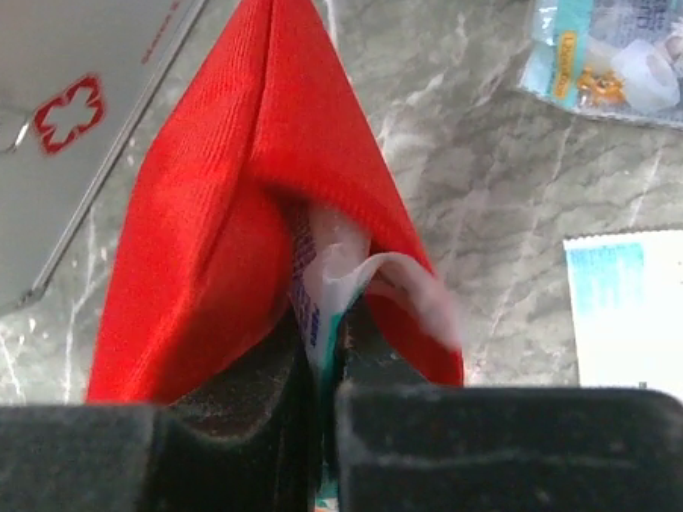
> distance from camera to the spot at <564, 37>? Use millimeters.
208 millimeters.
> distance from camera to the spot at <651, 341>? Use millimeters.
236 millimeters.
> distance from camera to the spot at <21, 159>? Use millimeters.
232 millimeters.
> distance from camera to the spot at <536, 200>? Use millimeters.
239 millimeters.
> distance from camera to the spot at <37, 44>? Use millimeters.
198 millimeters.
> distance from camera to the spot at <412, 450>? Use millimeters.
32 millimeters.
